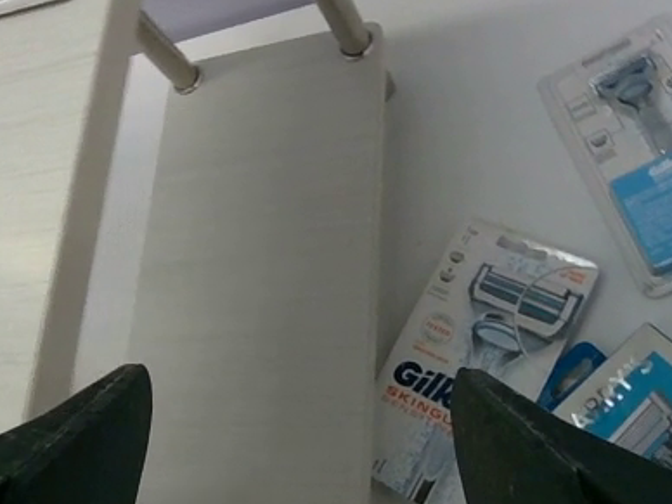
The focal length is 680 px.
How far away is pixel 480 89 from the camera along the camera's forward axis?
1.870 ft

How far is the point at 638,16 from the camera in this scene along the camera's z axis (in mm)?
542

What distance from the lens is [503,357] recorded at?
1.523 ft

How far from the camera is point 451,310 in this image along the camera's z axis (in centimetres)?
49.0

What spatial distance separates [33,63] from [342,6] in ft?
1.02

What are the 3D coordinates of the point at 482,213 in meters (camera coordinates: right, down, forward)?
(0.111, -0.029, 0.530)

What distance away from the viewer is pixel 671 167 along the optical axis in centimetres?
46.2

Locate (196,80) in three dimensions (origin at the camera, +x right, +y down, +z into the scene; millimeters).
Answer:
(-123, -150, 600)

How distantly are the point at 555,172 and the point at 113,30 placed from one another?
0.38m

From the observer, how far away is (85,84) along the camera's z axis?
0.720 feet

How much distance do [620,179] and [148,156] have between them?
17.20 inches

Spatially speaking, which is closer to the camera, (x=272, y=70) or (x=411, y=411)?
(x=411, y=411)

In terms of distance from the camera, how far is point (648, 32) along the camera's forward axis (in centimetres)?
52.7

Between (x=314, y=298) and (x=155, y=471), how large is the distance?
169 mm

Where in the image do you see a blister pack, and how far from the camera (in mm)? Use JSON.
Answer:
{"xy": [669, 151], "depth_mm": 466}

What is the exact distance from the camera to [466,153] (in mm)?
553

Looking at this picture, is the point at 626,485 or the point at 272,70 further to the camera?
the point at 272,70

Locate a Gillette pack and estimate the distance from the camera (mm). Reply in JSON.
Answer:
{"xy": [478, 348], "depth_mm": 473}

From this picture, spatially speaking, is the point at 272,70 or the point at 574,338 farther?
the point at 272,70
